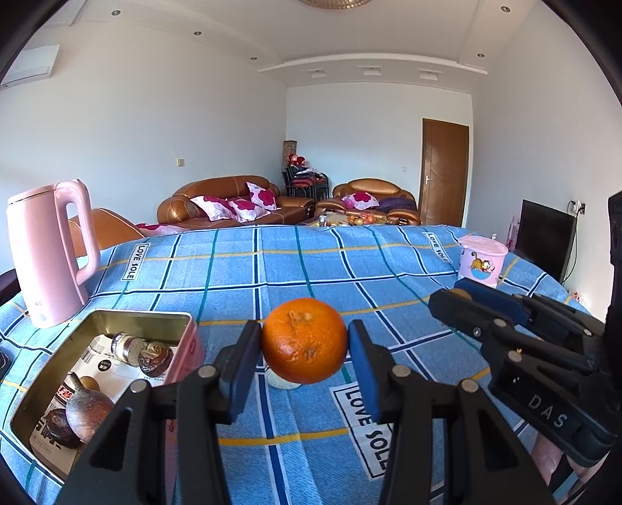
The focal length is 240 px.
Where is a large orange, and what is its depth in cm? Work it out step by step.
Location: (305, 335)
Endpoints: (262, 340), (347, 340)
Size in pixels = 347 − 262 = 85 px
Actual size ≈ 4.1 cm
Distance = focal length × actual size / size in pixels = 240 × 4.1 / 85 = 11.6 cm
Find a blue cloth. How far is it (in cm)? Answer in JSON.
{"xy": [294, 446], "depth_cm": 13.6}
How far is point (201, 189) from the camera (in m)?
2.45
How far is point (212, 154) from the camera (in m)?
2.74
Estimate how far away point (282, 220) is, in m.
2.81
